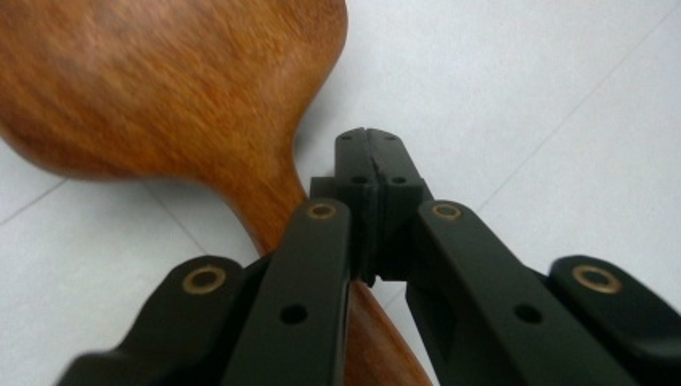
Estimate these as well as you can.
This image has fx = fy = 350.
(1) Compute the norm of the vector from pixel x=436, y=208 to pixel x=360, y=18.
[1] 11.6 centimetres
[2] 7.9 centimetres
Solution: 2
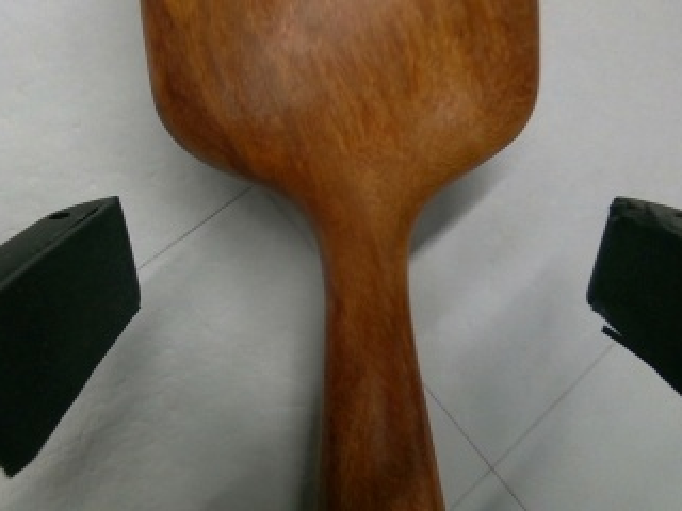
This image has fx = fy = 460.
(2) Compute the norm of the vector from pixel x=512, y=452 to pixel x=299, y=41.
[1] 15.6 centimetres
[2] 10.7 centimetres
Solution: 2
